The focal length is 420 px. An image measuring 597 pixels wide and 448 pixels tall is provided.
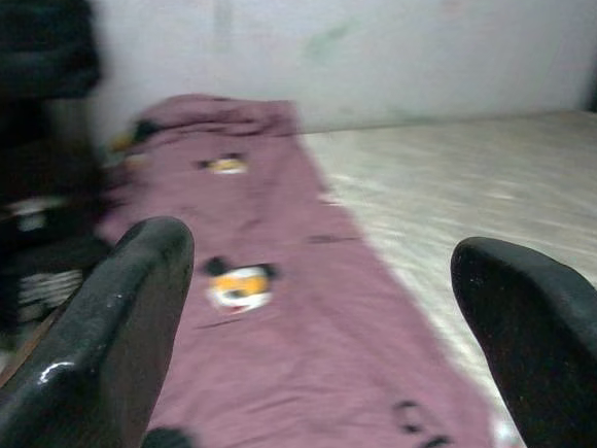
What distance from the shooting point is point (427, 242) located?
0.841 m

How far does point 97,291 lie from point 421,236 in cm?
84.2

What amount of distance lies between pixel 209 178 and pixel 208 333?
48.8 cm

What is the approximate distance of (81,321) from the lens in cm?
6.1

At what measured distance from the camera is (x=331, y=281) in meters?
0.705

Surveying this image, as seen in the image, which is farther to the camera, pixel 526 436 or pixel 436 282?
pixel 436 282

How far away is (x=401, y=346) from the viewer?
0.580 meters

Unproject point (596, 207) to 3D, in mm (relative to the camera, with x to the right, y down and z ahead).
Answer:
(702, -39, 980)

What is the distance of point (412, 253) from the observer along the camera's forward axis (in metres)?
0.807

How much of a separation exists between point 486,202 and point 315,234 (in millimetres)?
451

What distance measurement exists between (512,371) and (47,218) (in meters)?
1.057

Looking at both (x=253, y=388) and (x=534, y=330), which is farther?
(x=253, y=388)

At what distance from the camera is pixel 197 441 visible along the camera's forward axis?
0.466 m

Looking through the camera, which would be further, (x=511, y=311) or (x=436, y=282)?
(x=436, y=282)

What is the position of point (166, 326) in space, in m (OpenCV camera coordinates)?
(-0.027, 0.021, 0.086)

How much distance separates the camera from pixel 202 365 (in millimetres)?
558

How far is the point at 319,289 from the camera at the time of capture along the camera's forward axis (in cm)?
68.8

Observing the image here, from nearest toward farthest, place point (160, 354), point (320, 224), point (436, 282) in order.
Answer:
point (160, 354) < point (436, 282) < point (320, 224)

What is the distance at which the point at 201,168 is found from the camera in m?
1.054

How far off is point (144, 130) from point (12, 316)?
0.569 metres

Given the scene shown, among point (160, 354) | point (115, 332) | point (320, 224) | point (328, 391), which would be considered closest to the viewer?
point (115, 332)

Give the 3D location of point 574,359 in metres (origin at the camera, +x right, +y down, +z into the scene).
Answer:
(0.041, 0.020, 0.062)

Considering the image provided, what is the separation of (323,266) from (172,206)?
1.187 feet
